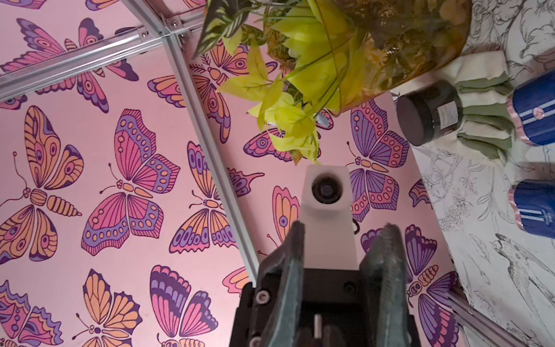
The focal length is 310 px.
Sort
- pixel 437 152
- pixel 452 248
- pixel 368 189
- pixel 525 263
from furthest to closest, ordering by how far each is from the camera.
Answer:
pixel 368 189, pixel 452 248, pixel 437 152, pixel 525 263

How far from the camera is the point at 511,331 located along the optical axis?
0.455 metres

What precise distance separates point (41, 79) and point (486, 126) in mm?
825

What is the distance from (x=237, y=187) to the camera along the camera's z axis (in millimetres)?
702

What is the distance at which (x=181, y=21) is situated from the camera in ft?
2.243

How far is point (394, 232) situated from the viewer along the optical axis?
0.111m

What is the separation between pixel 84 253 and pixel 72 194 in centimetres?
12.0

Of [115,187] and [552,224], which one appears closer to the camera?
[552,224]

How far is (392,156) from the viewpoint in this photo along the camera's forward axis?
0.678m

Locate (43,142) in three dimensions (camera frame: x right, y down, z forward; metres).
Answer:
(-0.488, -0.061, 0.727)

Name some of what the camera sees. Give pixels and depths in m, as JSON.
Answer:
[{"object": "black jar", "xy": [429, 116], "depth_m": 0.368}, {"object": "folded cloth", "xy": [484, 108], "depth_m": 0.328}]

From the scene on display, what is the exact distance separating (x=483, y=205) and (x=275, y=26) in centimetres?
36.5

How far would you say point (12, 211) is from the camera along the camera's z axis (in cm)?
73.2

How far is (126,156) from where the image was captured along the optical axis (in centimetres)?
71.7

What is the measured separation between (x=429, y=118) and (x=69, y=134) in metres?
0.724

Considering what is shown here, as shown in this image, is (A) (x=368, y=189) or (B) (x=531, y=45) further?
(A) (x=368, y=189)

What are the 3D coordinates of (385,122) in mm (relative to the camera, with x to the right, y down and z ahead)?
(251, -110, 679)

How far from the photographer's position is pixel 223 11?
25.4 centimetres
